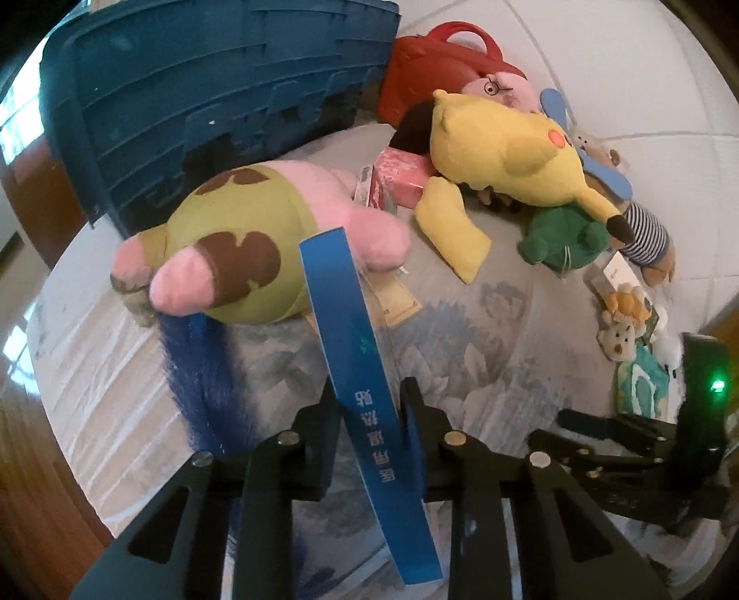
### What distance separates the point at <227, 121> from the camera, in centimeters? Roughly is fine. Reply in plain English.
The camera is separated from the point at <227, 121> by 22 centimeters.

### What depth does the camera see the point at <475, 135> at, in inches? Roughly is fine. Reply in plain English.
From the viewpoint of this photo, the point at <475, 135> is 10 inches away.

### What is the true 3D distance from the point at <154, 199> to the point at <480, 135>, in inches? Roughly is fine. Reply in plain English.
The actual distance between the point at <154, 199> and the point at <480, 135> is close to 14 inches.

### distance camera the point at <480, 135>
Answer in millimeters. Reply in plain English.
Measured from the camera, the point at <480, 135> is 246 millimeters away.

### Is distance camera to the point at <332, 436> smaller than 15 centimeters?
yes

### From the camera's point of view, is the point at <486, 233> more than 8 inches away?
yes

